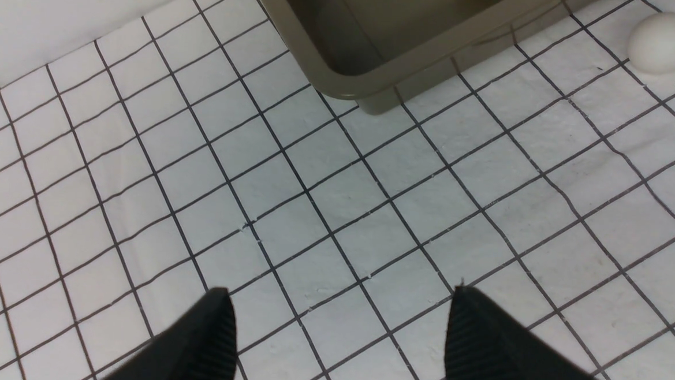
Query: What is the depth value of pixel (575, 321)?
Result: 319 mm.
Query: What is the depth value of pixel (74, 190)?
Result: 398 mm.
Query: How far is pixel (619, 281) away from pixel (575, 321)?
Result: 38 mm.
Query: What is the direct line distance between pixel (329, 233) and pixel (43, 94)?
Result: 278 mm.
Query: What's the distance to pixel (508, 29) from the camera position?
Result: 360 mm.
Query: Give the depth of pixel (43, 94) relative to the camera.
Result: 437 mm.
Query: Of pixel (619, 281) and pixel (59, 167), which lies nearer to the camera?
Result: Pixel (619, 281).
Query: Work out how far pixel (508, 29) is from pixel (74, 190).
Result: 339 mm.
